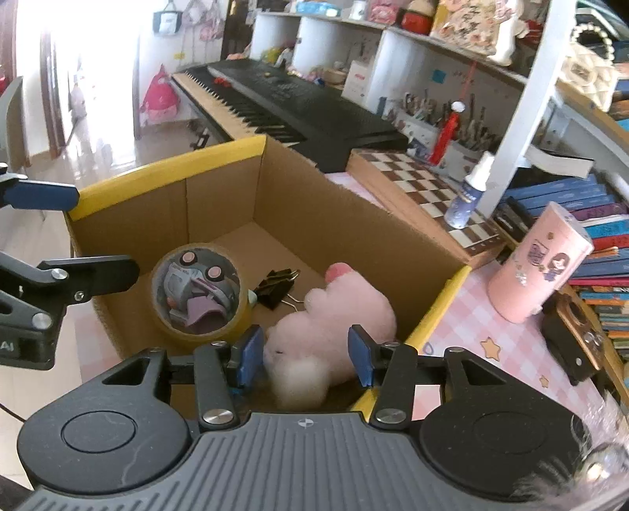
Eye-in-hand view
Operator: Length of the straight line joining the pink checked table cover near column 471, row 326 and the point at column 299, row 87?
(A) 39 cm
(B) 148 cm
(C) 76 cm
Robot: C
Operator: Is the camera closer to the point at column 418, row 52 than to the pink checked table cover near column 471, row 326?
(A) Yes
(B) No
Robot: B
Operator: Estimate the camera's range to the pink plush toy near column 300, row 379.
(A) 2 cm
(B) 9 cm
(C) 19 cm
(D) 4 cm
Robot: C
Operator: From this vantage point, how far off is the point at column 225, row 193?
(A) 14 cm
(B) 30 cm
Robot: B
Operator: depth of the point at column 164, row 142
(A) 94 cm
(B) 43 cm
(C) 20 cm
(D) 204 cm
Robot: D
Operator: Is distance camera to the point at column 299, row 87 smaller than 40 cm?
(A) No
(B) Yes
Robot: A
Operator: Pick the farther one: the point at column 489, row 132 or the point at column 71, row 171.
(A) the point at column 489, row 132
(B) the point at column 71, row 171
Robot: B
